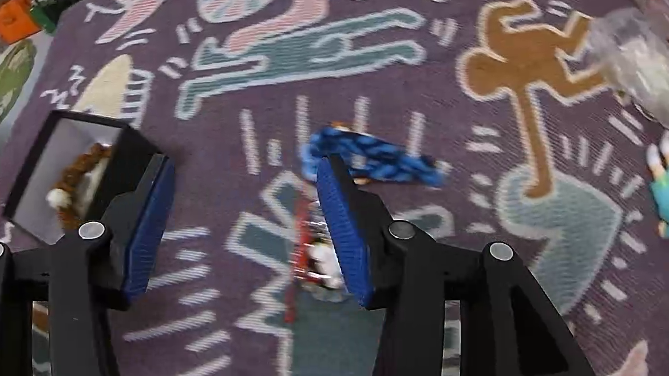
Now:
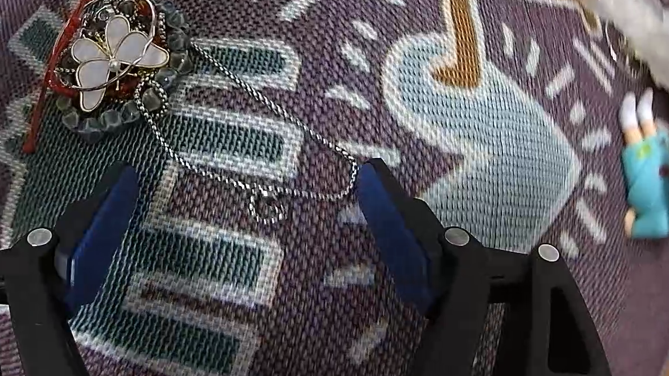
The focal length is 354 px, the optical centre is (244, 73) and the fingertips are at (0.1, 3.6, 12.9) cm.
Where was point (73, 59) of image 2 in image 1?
[312, 258]
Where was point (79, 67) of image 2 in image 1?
[321, 263]
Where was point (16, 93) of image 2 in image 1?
[257, 284]
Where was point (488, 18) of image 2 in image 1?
[552, 136]
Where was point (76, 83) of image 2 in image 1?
[320, 272]
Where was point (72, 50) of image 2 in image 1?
[311, 253]
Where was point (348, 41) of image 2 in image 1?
[473, 191]
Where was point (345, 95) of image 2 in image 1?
[479, 227]
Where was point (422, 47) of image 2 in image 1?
[516, 178]
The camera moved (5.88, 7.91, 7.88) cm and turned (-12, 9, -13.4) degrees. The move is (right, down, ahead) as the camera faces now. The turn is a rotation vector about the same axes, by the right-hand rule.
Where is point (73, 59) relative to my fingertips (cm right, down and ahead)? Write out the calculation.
In image 1: (312, 258)
Lens distortion: too large to triangulate
Depth: about 13.6 cm
Right of the camera: about -7.2 cm
Down from the camera: about -0.6 cm
Offset = (right, down, depth) - fingertips = (-7.2, -0.6, 13.6) - (0.1, 3.6, 12.9) = (-7.3, -4.2, 0.7) cm
Would the fingertips close on that exact spot? no
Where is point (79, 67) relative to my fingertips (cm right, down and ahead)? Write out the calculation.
In image 1: (321, 263)
Lens distortion: too large to triangulate
Depth: about 13.2 cm
Right of the camera: about -6.7 cm
Down from the camera: about -0.2 cm
Offset = (right, down, depth) - fingertips = (-6.7, -0.2, 13.2) - (0.1, 3.6, 12.9) = (-6.8, -3.8, 0.3) cm
Would the fingertips close on that exact spot? no
